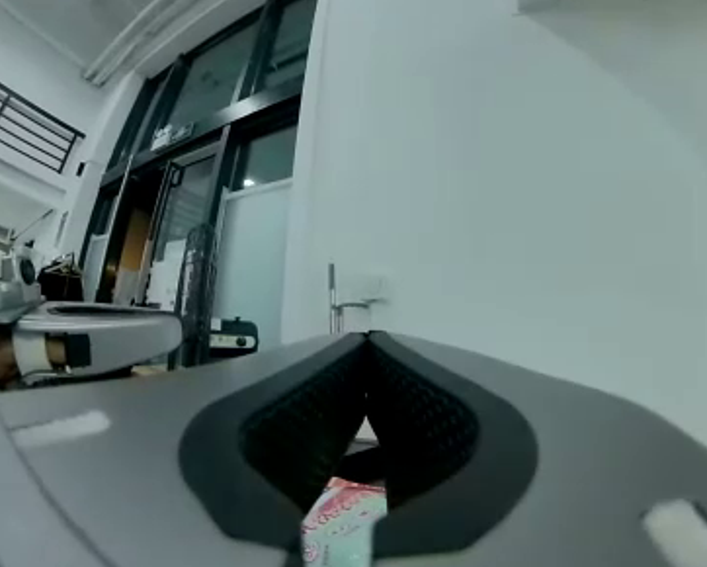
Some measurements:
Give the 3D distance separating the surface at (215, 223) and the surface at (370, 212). 132.4 cm.
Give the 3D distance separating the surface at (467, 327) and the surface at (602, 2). 154.8 cm.
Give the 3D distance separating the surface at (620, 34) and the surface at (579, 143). 63.1 cm.
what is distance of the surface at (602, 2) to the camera 65.6 cm.
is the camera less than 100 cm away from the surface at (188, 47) No.
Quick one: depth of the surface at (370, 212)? 105.9 cm.
